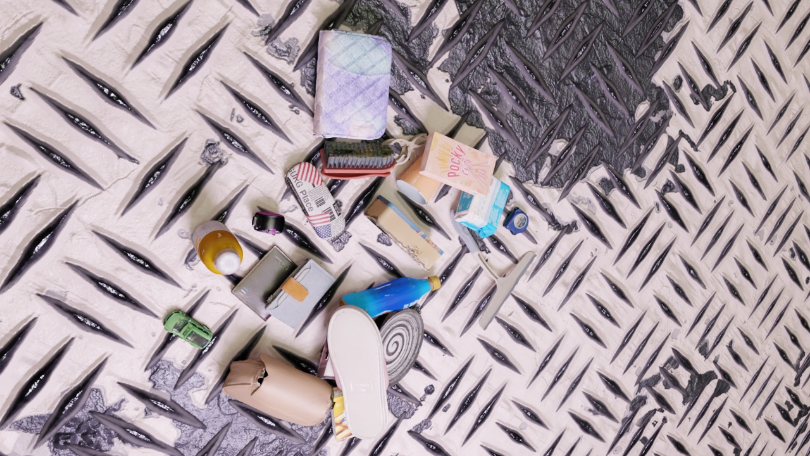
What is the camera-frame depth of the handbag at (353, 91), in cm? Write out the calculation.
Edges: (352, 31), (352, 139)
Real size parallel to the image plane ≈ 20.0 cm
Apparent size = 139 - 31 = 108 px
Focal length ≈ 580 px
Depth = focal length · real size / apparent size = 580 · 20.0 / 108 = 107.4 cm
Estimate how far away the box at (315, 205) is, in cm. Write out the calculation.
Edges: (295, 164), (338, 235)
Real size parallel to the image plane ≈ 15.9 cm
Apparent size = √((338 - 295)² + (235 - 164)²) = 83 px
Depth = focal length · real size / apparent size = 580 · 15.9 / 83 = 111.1 cm
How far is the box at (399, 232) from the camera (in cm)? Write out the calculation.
Edges: (371, 202), (435, 262)
Real size parallel to the image plane ≈ 17.8 cm
Apparent size = √((435 - 371)² + (262 - 202)²) = 88 px
Depth = focal length · real size / apparent size = 580 · 17.8 / 88 = 117.3 cm
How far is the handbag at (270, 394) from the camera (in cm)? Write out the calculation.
Edges: (229, 367), (328, 414)
Real size parallel to the image plane ≈ 20.9 cm
Apparent size = √((328 - 229)² + (414 - 367)²) = 110 px
Depth = focal length · real size / apparent size = 580 · 20.9 / 110 = 110.2 cm
